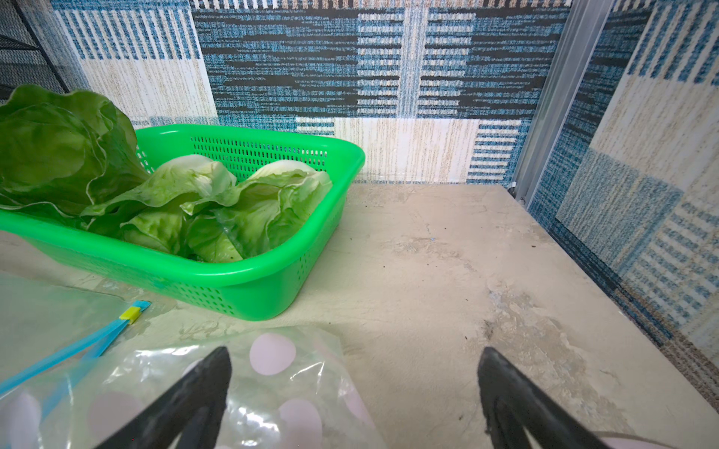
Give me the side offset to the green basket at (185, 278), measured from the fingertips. left 115 millimeters
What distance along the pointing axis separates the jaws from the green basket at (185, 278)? 73 millimeters
